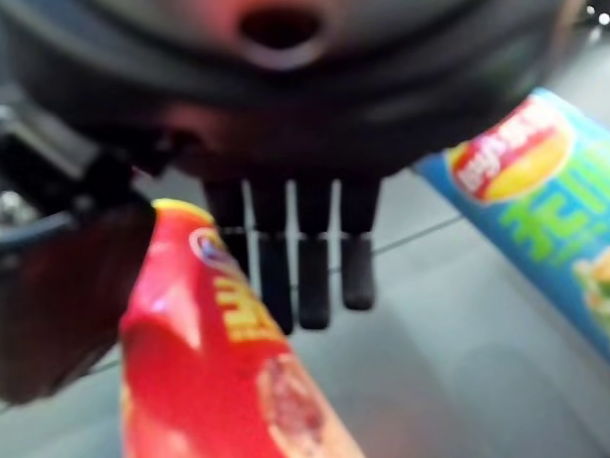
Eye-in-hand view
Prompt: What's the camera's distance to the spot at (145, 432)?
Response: 6.2 cm

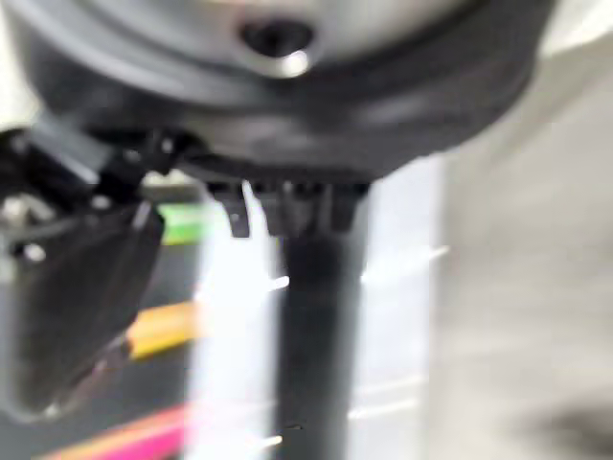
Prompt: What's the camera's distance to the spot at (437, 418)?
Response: 67.8 cm

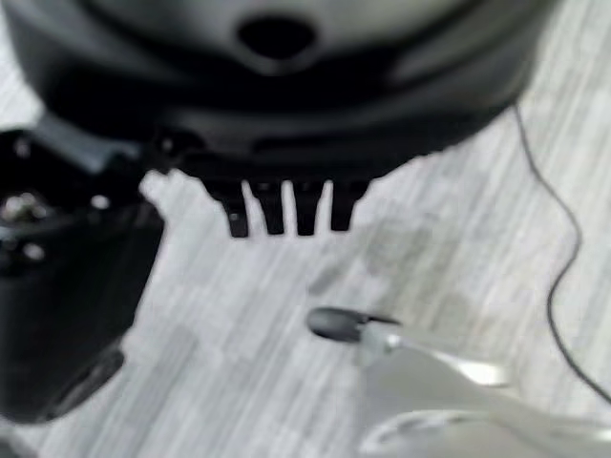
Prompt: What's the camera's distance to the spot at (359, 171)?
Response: 7.2 cm

